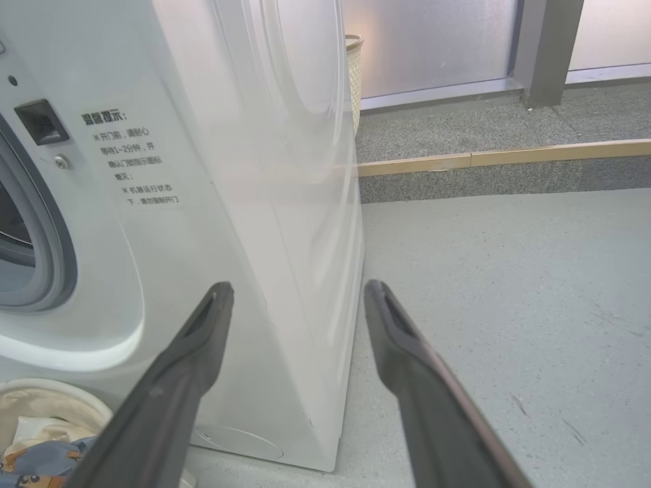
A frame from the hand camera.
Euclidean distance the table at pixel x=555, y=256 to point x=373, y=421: not found
the grey rubber gasket distance from viewpoint: 253 millimetres
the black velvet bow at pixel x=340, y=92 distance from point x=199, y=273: black velvet bow not found
